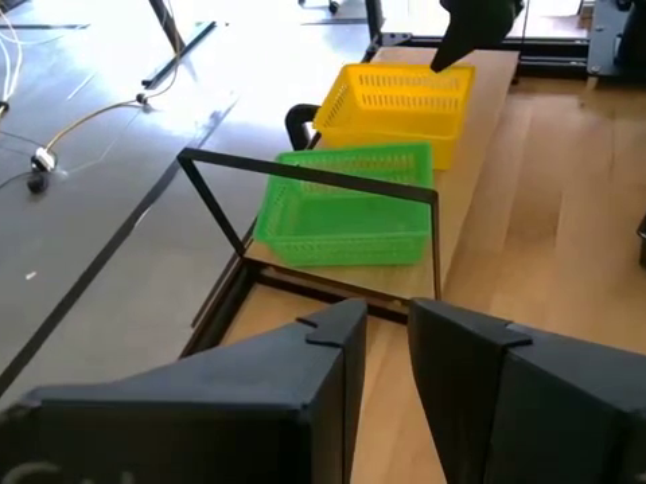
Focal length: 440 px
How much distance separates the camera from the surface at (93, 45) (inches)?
138.0
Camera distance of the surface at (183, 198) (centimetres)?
207.5
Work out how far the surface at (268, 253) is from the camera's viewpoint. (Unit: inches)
17.3
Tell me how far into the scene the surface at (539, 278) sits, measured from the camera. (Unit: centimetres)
41.0
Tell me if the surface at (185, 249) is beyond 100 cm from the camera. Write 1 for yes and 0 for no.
1
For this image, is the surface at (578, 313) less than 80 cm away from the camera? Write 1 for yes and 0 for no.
1
